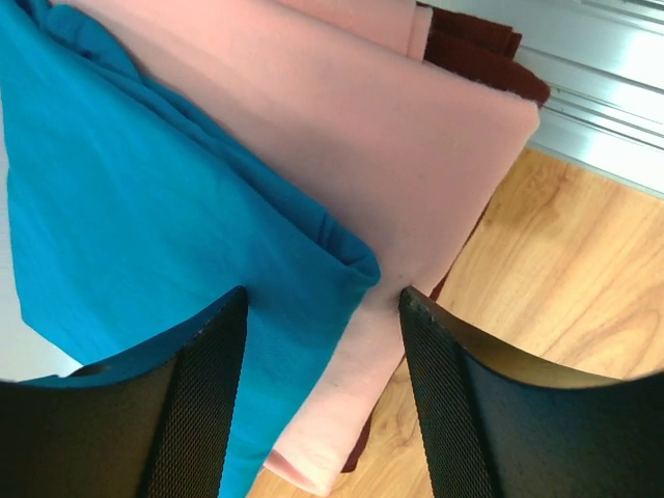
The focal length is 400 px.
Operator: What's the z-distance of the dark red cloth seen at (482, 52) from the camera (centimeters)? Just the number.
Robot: 12.2
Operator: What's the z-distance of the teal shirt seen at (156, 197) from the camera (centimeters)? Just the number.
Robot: 15.6
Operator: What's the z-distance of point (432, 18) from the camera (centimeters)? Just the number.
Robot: 12.1
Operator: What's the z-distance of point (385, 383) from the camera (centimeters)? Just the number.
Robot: 17.4
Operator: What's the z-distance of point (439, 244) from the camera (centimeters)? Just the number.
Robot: 13.4
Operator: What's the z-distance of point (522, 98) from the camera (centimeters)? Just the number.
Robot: 11.4
